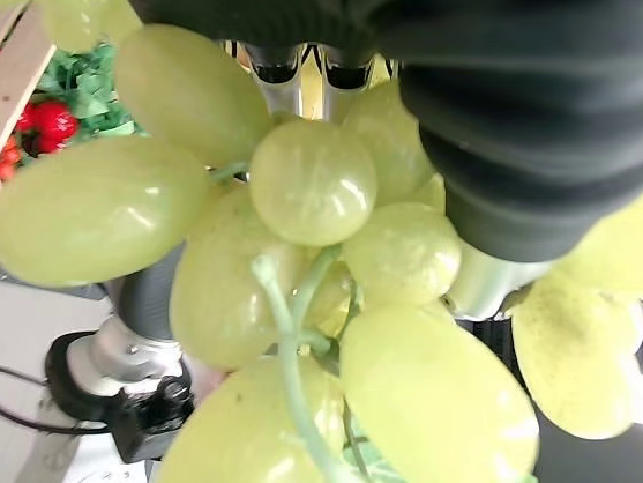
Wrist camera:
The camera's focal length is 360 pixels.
Nearer to camera: pixel (533, 201), or pixel (337, 294)?
Options: pixel (533, 201) | pixel (337, 294)
pixel (533, 201)
Depth of pixel (617, 314) from the viewer?
Options: 9 cm | 6 cm
9 cm
Pixel (337, 294) is how far from pixel (211, 42)?
Options: 6 cm | 12 cm
6 cm
Please verify whether the lens is less than 10 cm from pixel (211, 42).
Options: No | Yes
Yes
